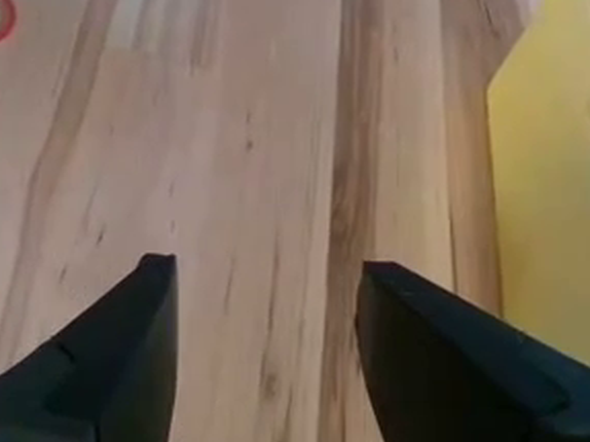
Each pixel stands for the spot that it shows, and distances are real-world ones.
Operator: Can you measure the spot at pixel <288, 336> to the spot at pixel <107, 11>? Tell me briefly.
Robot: Roughly 0.133 m.
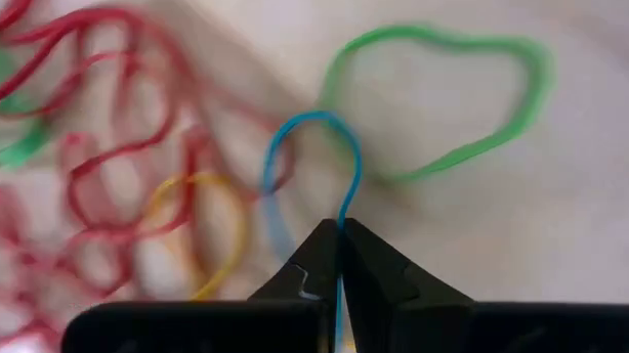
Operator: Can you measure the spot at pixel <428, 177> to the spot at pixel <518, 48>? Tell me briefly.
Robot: Roughly 0.047 m.
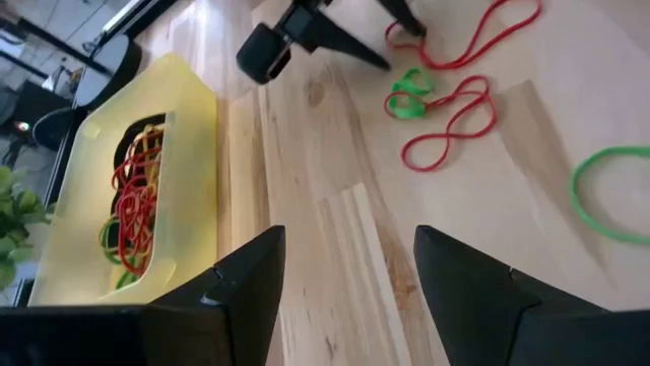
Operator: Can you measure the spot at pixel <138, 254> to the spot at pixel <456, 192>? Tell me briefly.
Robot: Roughly 0.299 m.
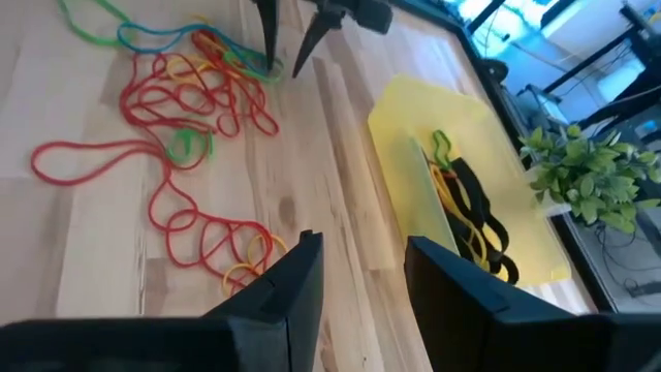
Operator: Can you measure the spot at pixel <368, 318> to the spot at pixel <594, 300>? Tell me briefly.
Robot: Roughly 0.419 m.
